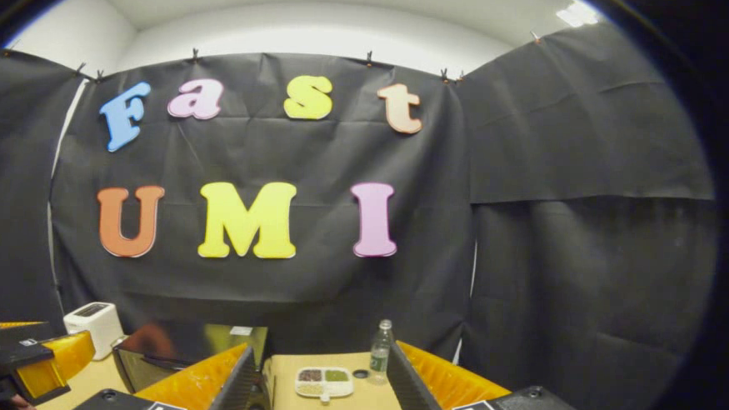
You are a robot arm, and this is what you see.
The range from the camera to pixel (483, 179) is 1061 mm.
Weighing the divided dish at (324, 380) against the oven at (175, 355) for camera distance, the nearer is the oven.
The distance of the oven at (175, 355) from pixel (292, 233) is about 621 mm.
